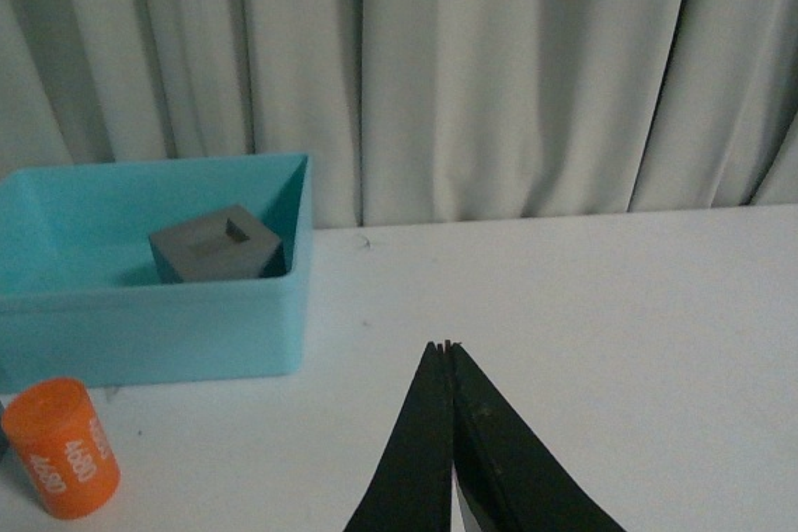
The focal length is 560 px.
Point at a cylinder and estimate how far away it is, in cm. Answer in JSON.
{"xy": [59, 449], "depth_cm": 32.9}
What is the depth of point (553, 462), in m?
0.070
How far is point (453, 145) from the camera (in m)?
0.609
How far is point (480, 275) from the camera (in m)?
0.574
